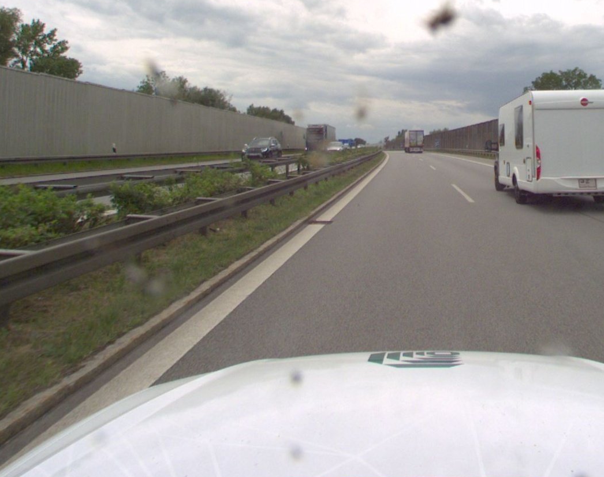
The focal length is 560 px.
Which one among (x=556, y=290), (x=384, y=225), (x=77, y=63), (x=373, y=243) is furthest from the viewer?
(x=77, y=63)

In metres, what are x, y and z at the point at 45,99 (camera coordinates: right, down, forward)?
(-11.93, -6.71, 28.88)

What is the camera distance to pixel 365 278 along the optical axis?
21.2 ft

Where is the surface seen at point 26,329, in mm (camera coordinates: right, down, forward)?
(-1934, 607, 4717)

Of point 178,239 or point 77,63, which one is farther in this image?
point 77,63

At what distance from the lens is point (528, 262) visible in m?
6.72

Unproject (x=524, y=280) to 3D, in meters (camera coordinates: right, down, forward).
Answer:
(2.39, 0.47, 5.80)

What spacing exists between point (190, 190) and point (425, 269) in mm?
4356

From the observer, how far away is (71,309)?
5.18 metres

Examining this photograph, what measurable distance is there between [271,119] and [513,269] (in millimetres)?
70459

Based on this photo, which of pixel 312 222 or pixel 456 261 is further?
pixel 312 222

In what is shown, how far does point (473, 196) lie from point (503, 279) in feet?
30.8

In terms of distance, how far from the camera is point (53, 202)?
622cm

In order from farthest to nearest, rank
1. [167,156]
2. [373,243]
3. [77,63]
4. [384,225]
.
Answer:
[77,63] → [167,156] → [384,225] → [373,243]

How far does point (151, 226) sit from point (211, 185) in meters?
3.73

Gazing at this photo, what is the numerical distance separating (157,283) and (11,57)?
240ft

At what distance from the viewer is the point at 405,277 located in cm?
638

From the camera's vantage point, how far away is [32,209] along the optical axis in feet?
18.8

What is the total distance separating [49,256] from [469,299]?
352cm

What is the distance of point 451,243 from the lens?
8197 millimetres

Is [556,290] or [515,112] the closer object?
[556,290]

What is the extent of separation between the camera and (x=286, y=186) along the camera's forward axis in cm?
1218

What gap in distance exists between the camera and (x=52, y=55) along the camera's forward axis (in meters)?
69.6
